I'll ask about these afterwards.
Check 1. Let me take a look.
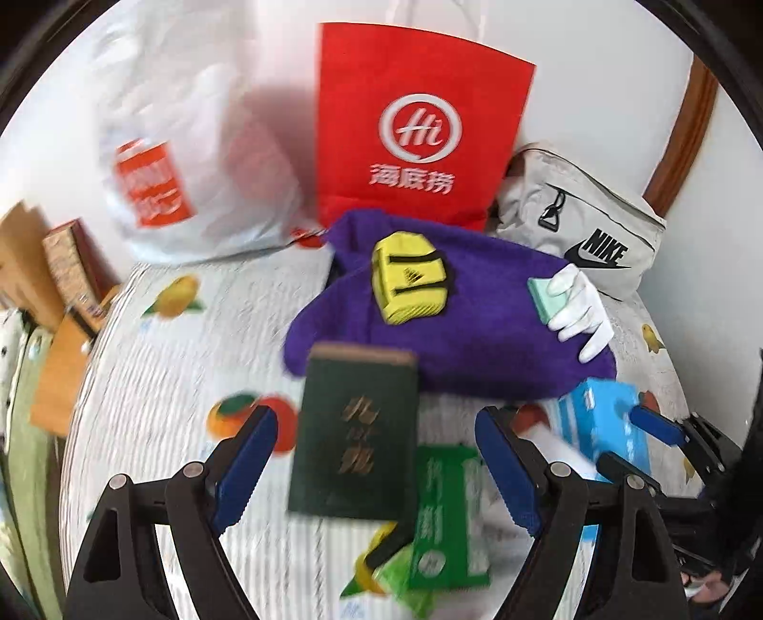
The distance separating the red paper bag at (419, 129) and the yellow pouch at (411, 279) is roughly 6.7 inches.
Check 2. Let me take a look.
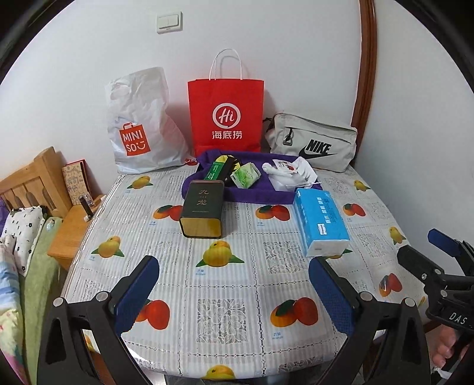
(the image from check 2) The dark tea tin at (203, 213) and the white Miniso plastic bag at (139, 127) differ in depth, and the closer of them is the dark tea tin.
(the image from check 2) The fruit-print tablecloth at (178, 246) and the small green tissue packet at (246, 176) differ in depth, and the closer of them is the fruit-print tablecloth.
